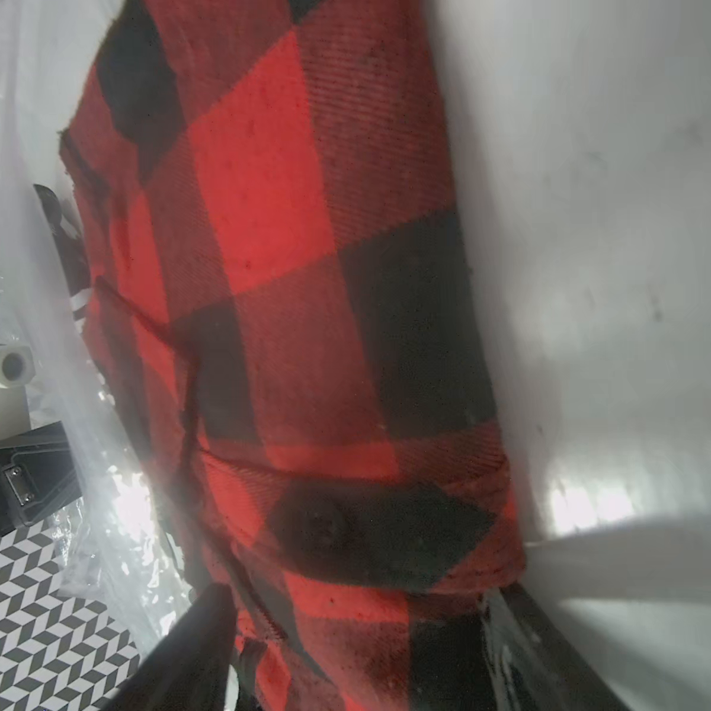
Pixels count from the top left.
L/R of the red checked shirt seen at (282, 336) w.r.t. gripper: left
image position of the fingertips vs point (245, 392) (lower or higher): lower
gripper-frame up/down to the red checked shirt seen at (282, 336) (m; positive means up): +0.052
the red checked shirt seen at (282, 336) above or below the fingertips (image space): above
